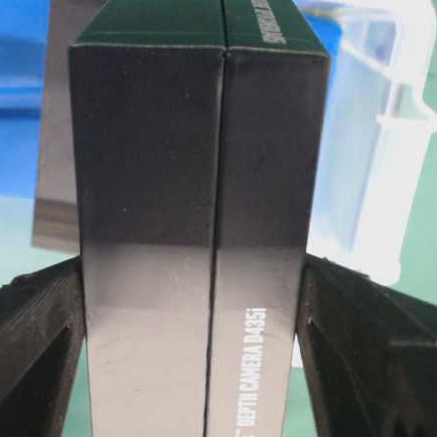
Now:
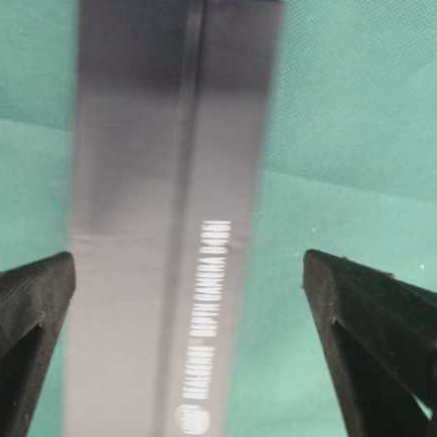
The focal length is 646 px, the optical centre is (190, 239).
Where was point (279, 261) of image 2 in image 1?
hidden
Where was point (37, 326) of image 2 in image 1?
on the gripper
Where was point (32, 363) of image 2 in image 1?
on the gripper
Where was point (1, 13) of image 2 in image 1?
hidden
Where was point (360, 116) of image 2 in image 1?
hidden
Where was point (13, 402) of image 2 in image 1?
on the gripper
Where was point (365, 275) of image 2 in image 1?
on the gripper
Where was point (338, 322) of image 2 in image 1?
on the gripper
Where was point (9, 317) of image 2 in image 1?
on the gripper
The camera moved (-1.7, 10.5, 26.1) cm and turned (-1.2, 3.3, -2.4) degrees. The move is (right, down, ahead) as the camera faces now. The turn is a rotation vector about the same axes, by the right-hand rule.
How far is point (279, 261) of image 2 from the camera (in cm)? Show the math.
Match in image 1: hidden, so can't triangulate
Estimated depth ≈ 28.4 cm
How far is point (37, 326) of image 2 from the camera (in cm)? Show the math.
Match in image 1: it moves with the camera, so can't triangulate
Estimated depth ≈ 14.0 cm
